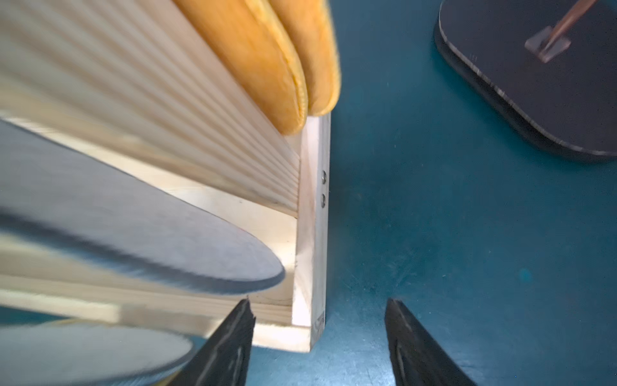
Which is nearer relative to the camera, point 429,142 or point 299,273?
point 299,273

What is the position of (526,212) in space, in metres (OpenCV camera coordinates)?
(0.185, 0.019, 0.190)

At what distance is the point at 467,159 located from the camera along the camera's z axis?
212 millimetres

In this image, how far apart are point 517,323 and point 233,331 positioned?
8.71 inches

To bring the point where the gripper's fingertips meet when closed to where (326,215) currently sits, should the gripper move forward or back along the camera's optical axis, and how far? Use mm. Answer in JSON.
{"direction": "forward", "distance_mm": 116}

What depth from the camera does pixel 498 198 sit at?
0.197 metres

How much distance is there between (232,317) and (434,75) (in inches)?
11.00

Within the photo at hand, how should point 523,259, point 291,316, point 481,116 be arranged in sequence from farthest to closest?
point 481,116, point 523,259, point 291,316

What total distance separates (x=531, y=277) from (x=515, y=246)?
2.4 centimetres

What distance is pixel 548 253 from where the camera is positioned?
0.179 m

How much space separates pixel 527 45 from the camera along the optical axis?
0.206 metres

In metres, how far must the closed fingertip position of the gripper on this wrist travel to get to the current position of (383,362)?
0.140

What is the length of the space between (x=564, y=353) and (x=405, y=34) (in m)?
0.315

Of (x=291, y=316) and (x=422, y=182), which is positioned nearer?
(x=291, y=316)

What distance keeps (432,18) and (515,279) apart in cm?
27.1

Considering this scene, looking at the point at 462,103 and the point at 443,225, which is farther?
the point at 462,103

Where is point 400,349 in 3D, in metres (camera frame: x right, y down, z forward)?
(0.031, 0.055, 0.079)

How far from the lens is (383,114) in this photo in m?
0.242

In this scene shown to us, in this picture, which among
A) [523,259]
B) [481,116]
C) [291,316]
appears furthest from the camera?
[481,116]

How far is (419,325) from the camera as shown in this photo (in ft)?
0.251

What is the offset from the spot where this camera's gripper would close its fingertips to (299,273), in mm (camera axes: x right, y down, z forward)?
(-11, 6, 61)

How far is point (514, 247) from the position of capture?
0.186 meters

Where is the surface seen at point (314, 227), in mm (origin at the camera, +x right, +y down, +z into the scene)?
(0, 27, 161)

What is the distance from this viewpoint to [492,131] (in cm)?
21.2

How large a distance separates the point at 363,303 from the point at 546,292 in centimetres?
14.4

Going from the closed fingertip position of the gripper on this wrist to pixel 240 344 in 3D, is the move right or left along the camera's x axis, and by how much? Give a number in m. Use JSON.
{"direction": "left", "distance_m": 0.027}

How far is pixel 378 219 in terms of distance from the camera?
216 millimetres
